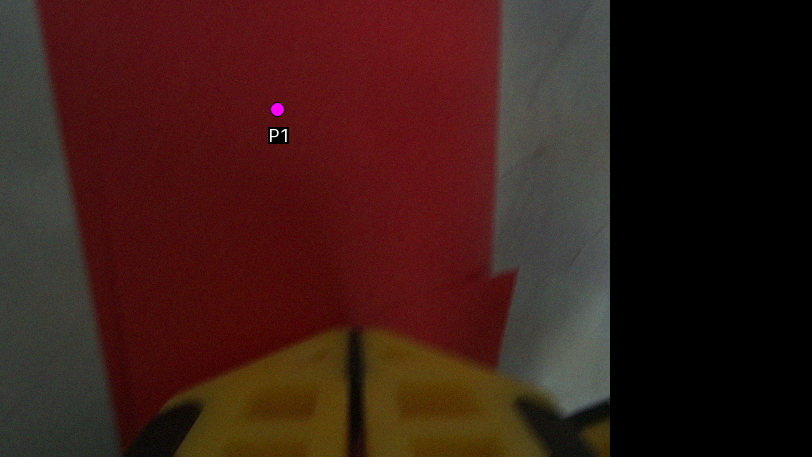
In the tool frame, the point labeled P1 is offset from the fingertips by one inch left, two inches up and zero inches forward.
